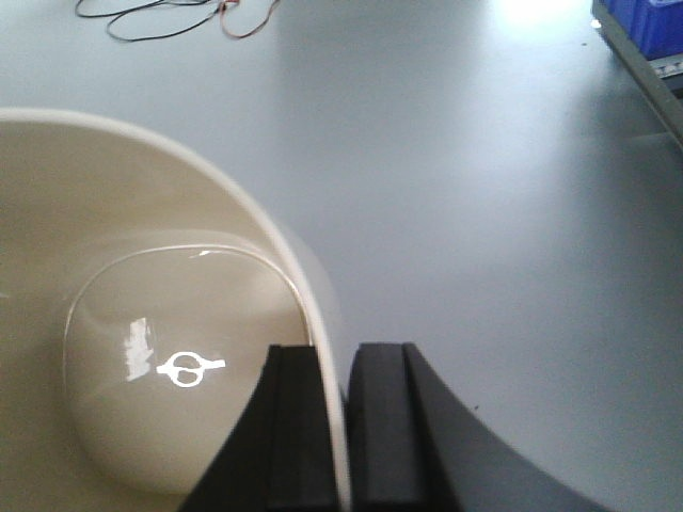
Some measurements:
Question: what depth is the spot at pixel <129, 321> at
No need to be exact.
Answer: 19 cm

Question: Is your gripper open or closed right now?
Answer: Nearly closed, around a rim

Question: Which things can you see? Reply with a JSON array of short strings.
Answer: ["beige rounded dish or container", "black gripper fingers", "thin black and red wires", "blue object", "grey surface"]

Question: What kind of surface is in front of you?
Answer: It is a smooth, grey, slightly shiny flat surface.

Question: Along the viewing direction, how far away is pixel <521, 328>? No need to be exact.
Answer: 118 cm

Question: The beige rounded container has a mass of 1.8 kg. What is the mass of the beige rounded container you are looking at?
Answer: The beige rounded container has a mass of 1.8 kg.

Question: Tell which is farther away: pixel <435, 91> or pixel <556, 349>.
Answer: Pixel <435, 91>

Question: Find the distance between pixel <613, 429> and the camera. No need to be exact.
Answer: 103 cm

